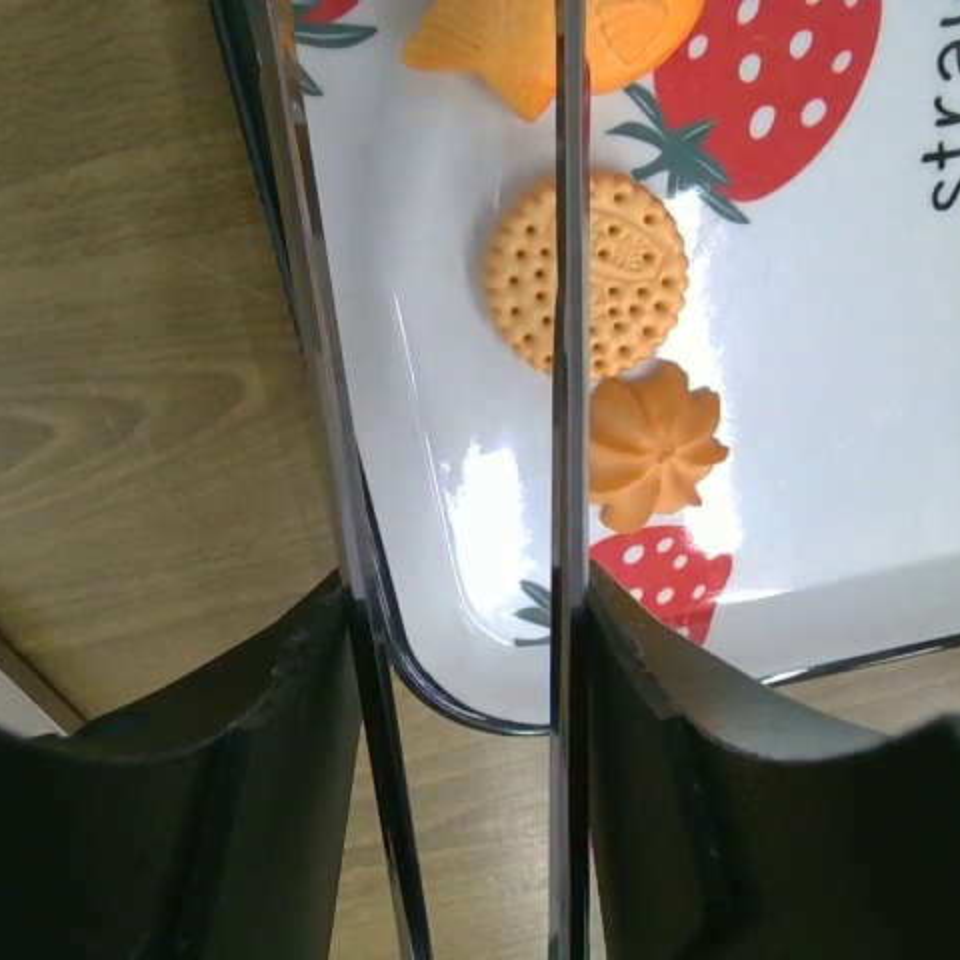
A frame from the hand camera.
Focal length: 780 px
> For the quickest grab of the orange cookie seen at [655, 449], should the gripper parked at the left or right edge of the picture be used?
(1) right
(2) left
(1)
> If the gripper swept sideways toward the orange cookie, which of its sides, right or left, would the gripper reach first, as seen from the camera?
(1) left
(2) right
(1)
